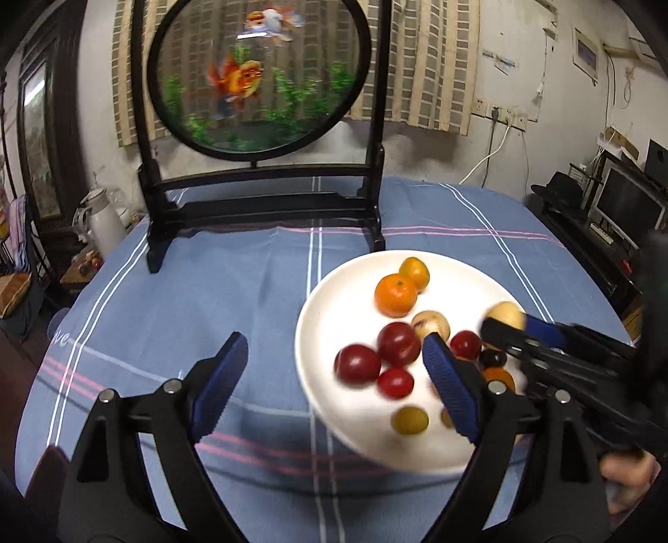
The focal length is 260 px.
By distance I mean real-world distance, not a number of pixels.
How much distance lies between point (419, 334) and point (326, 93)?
0.30 m

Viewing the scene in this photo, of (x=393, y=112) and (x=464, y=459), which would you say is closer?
(x=464, y=459)

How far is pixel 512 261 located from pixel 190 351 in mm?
456

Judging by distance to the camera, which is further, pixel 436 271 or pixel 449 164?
pixel 449 164

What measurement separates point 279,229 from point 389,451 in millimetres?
335

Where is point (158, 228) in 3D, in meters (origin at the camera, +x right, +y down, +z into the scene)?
(-0.276, -0.057, 0.331)

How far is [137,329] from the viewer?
23.2 centimetres

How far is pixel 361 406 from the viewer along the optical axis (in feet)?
0.63

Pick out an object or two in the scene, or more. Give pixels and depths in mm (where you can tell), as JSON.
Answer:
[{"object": "small green-yellow fruit", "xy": [409, 421], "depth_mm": 162}, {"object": "white plate", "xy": [334, 309], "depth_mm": 262}, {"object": "kettle", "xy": [102, 217]}, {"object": "round goldfish screen", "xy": [259, 75], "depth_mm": 248}]

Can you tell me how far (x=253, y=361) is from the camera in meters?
0.22

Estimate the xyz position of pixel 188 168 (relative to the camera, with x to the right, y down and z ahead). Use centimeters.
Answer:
(-63.1, -42.1, 92.9)

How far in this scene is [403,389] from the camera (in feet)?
0.60

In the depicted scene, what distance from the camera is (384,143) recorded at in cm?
93.2

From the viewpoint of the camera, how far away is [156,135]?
2.419ft

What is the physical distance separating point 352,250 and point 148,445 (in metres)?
0.35

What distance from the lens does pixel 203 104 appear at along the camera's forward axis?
0.26 m

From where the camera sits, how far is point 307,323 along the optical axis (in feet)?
0.75

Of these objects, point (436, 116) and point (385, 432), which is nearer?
point (385, 432)
